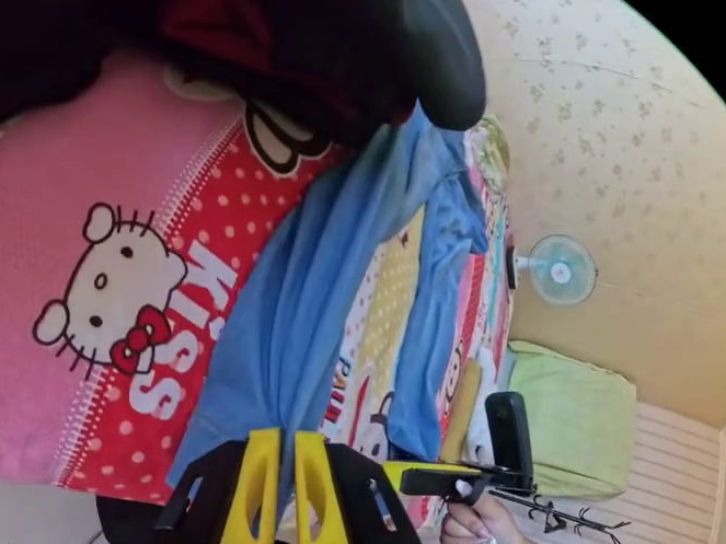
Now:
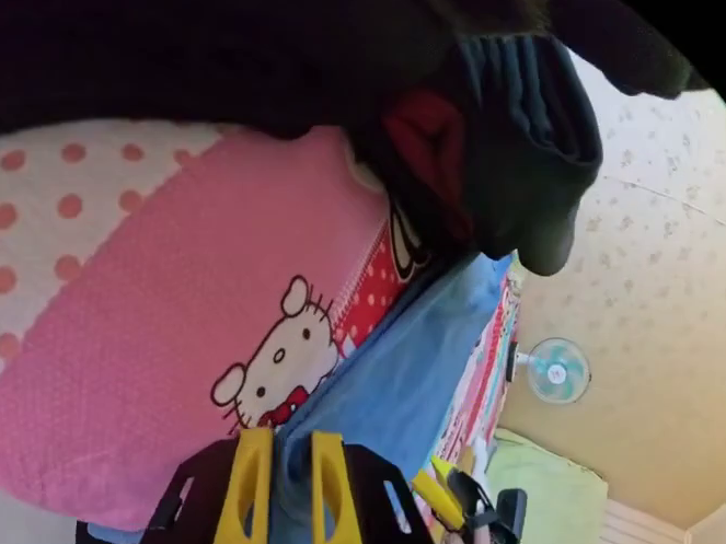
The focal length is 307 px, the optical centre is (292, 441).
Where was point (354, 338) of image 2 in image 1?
[206, 243]
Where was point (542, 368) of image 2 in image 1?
[544, 269]
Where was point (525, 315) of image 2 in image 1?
[515, 216]
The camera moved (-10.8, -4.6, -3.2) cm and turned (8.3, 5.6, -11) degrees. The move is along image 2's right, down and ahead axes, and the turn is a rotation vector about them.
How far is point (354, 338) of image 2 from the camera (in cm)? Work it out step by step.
Same point in image 1: (206, 243)
Lens distortion: too large to triangulate
Depth by eye ~ 24.5 cm
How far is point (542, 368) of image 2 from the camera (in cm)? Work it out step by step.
Same point in image 1: (544, 269)
Lens distortion: too large to triangulate
Depth by eye ~ 136.1 cm
